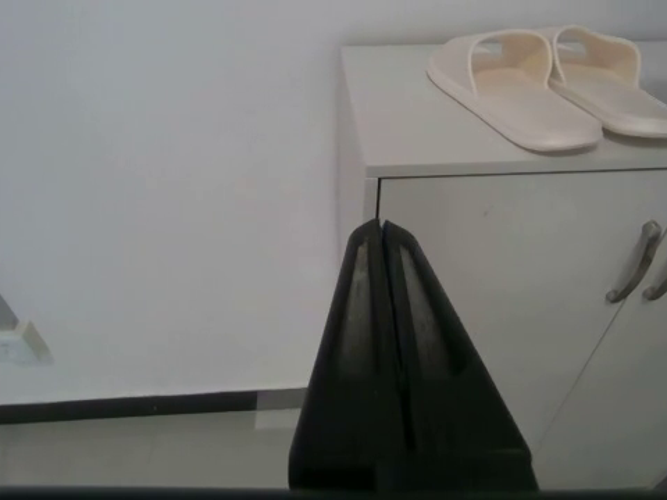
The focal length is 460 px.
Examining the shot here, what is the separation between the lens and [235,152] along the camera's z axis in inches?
21.82

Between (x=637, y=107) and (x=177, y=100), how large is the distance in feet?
1.447

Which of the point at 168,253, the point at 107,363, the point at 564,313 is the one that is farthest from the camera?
the point at 107,363

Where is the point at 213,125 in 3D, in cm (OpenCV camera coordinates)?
(-14.0, -14.5, 53.2)

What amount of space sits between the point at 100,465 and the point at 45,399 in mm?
158

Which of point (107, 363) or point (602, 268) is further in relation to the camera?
point (107, 363)

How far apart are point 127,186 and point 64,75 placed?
13.9 cm

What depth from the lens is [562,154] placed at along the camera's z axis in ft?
0.971

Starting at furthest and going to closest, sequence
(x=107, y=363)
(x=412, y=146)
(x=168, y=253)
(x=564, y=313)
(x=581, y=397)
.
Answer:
(x=107, y=363) > (x=168, y=253) > (x=581, y=397) > (x=564, y=313) > (x=412, y=146)

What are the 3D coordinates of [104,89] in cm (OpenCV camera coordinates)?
(-24.8, -17.4, 49.7)

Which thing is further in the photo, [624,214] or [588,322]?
[588,322]

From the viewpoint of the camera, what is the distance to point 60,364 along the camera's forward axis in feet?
2.529

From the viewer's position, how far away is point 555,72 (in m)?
0.353

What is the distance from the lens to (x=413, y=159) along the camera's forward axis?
11.28 inches

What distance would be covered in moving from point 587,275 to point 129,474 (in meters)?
0.819

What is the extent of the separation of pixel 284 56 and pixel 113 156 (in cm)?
23.7

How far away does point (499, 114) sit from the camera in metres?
0.315

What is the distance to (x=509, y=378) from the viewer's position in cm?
45.1

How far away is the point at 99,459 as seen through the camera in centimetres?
82.2

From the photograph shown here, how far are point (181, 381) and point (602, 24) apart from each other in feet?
2.709

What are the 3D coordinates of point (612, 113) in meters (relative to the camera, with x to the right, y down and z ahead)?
(0.190, -0.093, 0.303)

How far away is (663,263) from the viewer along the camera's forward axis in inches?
14.18

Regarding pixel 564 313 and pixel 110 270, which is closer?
pixel 564 313
